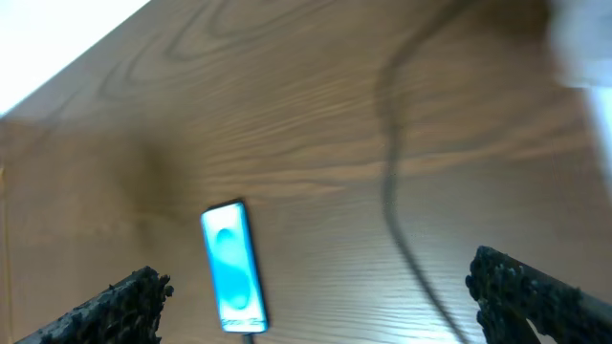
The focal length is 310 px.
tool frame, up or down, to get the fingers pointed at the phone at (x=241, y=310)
down
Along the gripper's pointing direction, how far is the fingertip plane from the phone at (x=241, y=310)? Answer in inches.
~7.9 in
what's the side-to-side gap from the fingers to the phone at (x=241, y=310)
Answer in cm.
7.7 cm left
